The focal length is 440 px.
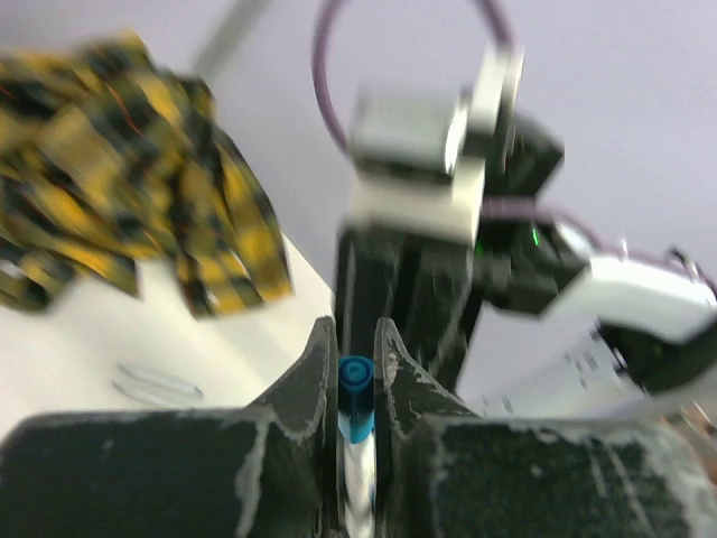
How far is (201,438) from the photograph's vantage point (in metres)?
0.033

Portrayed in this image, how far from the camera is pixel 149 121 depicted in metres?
0.487

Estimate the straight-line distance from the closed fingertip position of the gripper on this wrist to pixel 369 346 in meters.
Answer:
0.050

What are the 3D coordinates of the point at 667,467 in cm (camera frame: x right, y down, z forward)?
(2.2, 1.4, 3.1)

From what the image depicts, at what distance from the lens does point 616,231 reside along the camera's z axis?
72.4cm

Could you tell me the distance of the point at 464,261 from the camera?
187 millimetres

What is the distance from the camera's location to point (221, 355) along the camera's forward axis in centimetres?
53.6

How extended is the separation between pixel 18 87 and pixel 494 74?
509mm

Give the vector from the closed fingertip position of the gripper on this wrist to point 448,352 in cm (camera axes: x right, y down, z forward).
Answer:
(4.1, 2.0, 5.3)

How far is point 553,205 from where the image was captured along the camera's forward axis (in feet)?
2.439

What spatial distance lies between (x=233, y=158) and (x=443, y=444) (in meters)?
0.703

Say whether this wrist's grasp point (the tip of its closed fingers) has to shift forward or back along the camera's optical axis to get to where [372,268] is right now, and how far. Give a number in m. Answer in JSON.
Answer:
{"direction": "forward", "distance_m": 0.038}

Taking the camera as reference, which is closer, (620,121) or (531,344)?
(620,121)

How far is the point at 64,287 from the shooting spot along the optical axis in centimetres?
41.8

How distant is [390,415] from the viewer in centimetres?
7.2

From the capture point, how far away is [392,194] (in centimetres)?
19.5

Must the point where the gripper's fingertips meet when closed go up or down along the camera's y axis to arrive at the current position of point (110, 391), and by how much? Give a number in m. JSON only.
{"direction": "down", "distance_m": 0.098}

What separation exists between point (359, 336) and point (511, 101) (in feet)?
0.378

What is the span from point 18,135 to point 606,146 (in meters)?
0.790

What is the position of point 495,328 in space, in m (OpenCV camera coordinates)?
(0.250, 0.116, 0.836)

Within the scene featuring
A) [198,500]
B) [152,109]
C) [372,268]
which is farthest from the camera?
[152,109]

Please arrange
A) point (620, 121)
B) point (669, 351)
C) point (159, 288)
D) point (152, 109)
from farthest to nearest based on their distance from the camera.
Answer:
point (620, 121) → point (159, 288) → point (152, 109) → point (669, 351)

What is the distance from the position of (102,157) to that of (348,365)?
437 mm

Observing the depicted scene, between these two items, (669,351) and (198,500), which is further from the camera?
(669,351)

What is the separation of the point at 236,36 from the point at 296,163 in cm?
26.2

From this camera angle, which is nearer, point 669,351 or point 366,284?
point 366,284

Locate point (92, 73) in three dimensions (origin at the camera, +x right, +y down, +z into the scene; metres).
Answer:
(-0.312, -0.222, 0.493)
